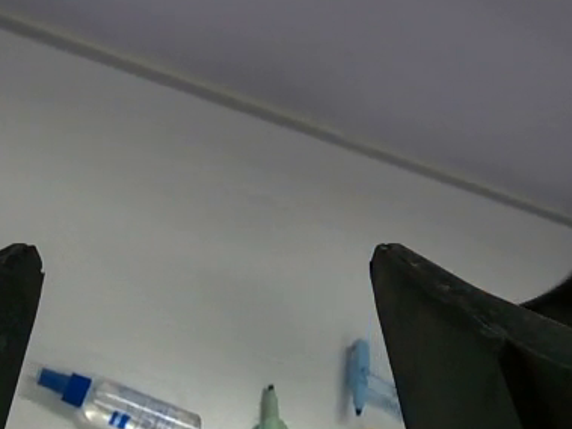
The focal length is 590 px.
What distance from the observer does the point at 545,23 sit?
0.692m

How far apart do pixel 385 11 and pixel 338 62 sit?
8.5cm

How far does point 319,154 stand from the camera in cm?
73.9

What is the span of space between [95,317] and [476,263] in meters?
0.482

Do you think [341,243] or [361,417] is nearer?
[361,417]

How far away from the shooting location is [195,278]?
21.71 inches

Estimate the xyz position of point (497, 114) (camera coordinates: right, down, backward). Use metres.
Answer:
(0.275, -0.132, -0.798)

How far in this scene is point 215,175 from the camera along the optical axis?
63.7 centimetres

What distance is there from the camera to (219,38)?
2.295 feet

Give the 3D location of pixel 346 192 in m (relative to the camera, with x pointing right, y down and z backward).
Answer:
(0.071, -0.027, -0.724)

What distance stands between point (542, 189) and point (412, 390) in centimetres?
86.9

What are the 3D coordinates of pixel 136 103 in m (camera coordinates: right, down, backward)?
(-0.168, -0.124, -0.646)

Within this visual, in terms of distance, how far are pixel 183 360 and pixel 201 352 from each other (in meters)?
0.019

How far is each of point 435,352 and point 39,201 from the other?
47.9 centimetres

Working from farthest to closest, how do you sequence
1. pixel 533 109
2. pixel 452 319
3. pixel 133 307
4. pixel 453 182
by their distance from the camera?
1. pixel 453 182
2. pixel 533 109
3. pixel 133 307
4. pixel 452 319

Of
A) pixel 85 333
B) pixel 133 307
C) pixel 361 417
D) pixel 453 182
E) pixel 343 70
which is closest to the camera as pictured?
pixel 85 333

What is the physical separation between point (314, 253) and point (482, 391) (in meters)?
0.552

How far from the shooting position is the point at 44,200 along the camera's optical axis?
0.521 metres

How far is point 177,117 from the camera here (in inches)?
26.11

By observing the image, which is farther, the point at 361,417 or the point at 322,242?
the point at 322,242

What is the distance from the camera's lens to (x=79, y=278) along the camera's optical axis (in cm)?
49.5

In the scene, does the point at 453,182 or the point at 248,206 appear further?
the point at 453,182

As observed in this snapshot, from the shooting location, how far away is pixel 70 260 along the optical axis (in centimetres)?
50.0
